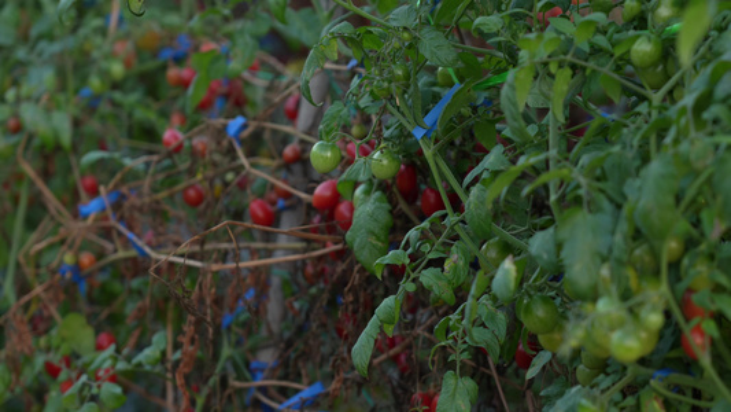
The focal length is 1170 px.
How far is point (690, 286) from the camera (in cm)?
90.4
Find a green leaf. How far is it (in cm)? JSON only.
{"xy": [583, 250], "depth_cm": 88.9}
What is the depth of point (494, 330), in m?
1.084
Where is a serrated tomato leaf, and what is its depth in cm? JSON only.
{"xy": [370, 231], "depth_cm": 120.2}
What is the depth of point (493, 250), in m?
1.098
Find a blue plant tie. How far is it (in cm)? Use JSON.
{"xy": [435, 114], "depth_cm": 117.4}
